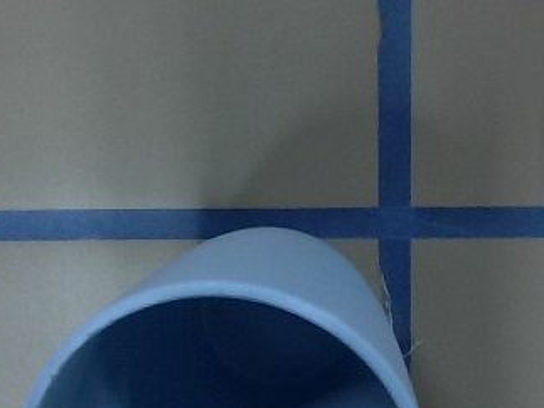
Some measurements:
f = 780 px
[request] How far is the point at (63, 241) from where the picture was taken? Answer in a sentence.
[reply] The camera is separated from the point at (63, 241) by 0.246 metres.
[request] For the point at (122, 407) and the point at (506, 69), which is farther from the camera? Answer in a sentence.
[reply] Between the point at (122, 407) and the point at (506, 69), the one lying at greater depth is the point at (506, 69).
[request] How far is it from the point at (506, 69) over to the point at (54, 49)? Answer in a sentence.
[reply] Measured point to point, the point at (506, 69) and the point at (54, 49) are 0.133 metres apart.
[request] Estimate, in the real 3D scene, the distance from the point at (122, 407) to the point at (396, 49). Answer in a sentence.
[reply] The point at (122, 407) and the point at (396, 49) sit about 0.125 metres from each other.
